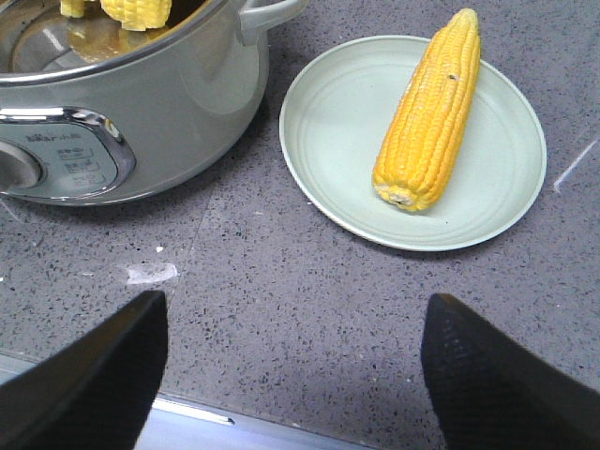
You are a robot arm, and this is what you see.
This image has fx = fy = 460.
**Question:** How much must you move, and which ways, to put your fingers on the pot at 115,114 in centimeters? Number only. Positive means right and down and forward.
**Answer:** [-9.5, -3.0, 14.5]

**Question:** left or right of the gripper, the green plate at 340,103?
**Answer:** right

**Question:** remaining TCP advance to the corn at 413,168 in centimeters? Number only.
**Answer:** 19.2

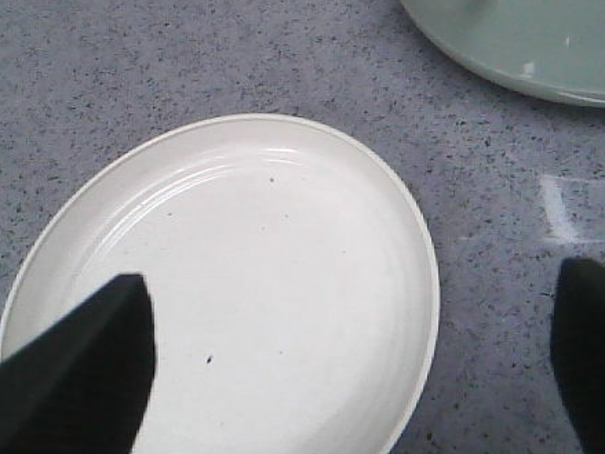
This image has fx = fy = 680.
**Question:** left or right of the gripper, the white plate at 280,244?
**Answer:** left

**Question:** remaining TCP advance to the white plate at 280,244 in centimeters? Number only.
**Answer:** 18.5

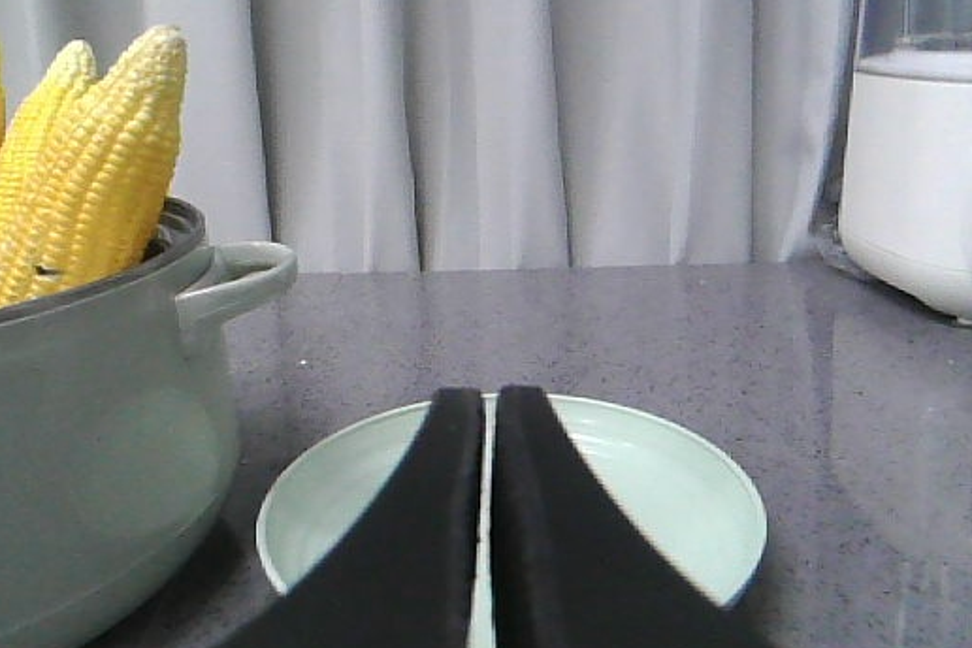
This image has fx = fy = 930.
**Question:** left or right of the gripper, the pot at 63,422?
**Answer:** left

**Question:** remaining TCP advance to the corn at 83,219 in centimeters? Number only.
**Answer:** 19.5

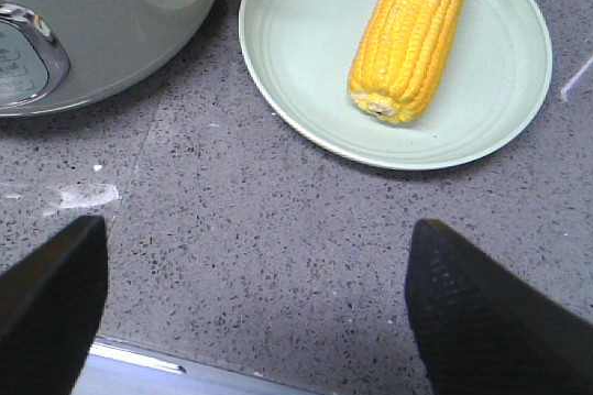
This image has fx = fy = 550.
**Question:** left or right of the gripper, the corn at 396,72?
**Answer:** right

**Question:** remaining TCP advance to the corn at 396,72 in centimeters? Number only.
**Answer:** 19.2

